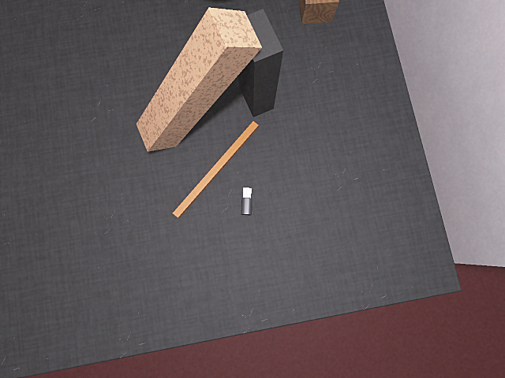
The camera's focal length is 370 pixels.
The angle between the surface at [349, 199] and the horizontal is 0°.
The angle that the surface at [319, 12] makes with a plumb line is 0°.
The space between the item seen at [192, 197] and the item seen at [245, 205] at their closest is 4 cm.
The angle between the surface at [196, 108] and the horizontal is 90°.
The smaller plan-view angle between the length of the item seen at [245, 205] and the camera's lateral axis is 88°.
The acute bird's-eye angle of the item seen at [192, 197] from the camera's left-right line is 50°.
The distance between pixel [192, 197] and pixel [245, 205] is 8 cm.
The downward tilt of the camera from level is 81°.
